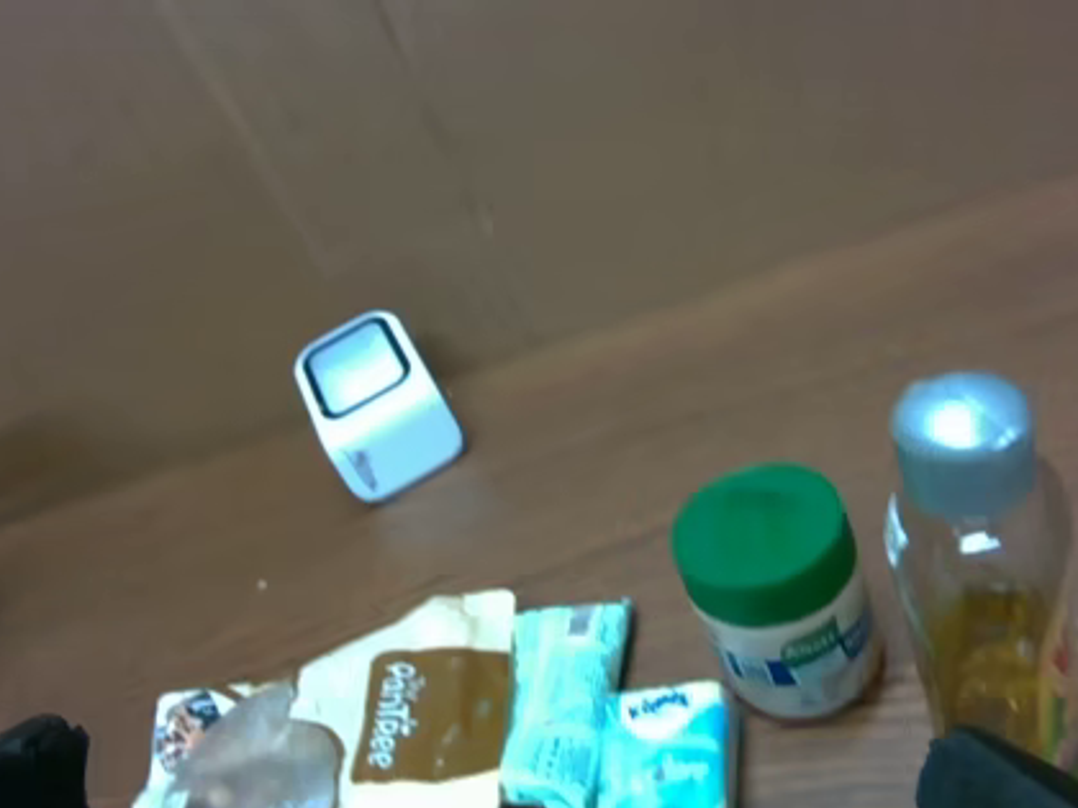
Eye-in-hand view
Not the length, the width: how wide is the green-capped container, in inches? 2.3
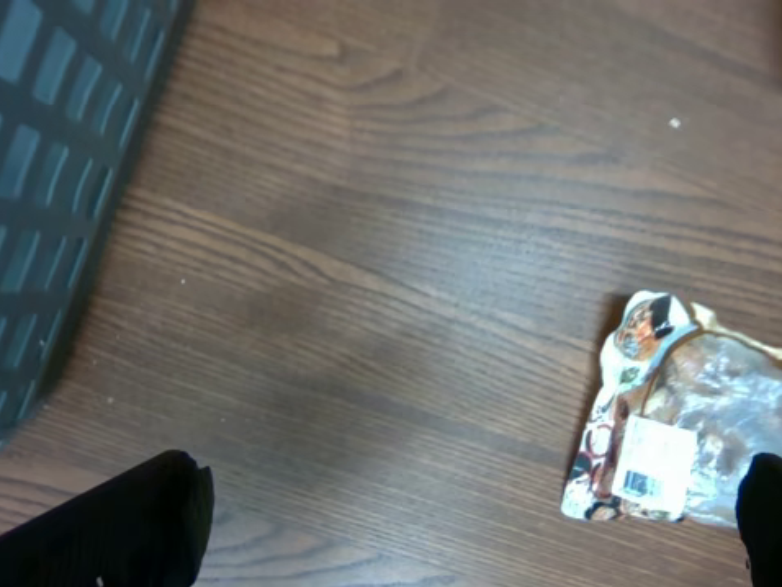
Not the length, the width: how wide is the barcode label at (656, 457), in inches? 1.6
